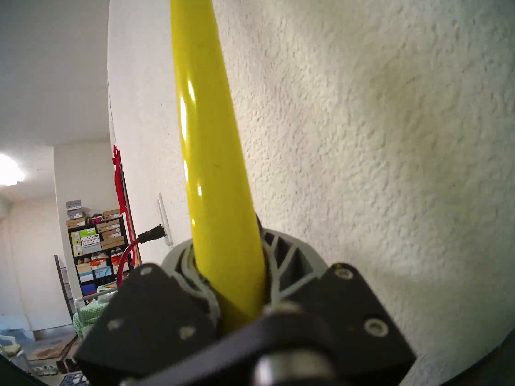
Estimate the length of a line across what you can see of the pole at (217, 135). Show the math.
True size ≈ 2.2 cm
Edge pixels: (181, 143), (238, 131)
Size in the image = √((238 − 181)² + (143 − 131)²) = 58 px
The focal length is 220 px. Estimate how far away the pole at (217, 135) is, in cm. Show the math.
Depth = focal length × true size ÷ size in the image = 220 × 2.2 ÷ 58 = 8.3 cm
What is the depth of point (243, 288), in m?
0.07
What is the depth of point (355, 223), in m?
0.11
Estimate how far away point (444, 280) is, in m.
0.07
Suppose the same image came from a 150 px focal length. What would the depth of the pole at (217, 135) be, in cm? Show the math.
Depth = focal length × true size ÷ size in the image = 150 × 2.2 ÷ 58 = 5.7 cm
